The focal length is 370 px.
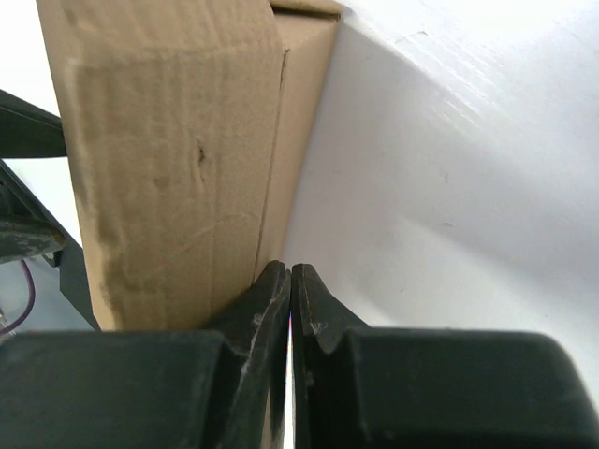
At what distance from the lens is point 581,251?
14.9 cm

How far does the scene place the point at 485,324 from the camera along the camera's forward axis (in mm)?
184

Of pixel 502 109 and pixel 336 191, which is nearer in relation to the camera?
pixel 502 109

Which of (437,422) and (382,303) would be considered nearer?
(437,422)

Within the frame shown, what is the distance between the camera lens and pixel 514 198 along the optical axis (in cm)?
15.3

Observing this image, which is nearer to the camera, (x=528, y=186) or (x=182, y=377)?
(x=182, y=377)

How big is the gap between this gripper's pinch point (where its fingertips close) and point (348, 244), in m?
0.064

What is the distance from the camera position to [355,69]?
6.44 inches

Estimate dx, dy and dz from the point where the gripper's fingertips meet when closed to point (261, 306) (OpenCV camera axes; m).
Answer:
(-0.007, 0.002, -0.055)

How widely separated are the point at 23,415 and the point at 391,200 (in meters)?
0.167

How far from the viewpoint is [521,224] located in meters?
0.155

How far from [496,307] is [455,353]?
6.47 inches

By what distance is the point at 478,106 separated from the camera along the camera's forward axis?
14.5 cm

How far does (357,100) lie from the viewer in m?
0.169

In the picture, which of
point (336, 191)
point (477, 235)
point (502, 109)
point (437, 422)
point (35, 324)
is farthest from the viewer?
point (35, 324)

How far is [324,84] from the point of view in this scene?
174 mm

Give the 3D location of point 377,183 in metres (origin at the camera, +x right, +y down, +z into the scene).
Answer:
(0.037, -0.021, 0.182)

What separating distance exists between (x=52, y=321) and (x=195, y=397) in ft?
2.137

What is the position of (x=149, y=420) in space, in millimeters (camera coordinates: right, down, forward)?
(-13, 16, 31)

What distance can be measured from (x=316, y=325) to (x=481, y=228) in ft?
0.374

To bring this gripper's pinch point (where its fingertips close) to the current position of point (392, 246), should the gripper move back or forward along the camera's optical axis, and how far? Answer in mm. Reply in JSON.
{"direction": "forward", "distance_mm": 43}

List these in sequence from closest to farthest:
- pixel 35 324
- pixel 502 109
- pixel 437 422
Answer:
pixel 437 422, pixel 502 109, pixel 35 324

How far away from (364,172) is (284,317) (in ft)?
0.337

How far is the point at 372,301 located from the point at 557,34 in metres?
0.146

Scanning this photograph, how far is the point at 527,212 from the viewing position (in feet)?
0.501

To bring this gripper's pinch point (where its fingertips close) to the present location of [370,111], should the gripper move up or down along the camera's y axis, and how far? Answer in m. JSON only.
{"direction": "up", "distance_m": 0.070}

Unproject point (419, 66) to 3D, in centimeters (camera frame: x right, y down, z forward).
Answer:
(4.8, -6.4, 15.0)
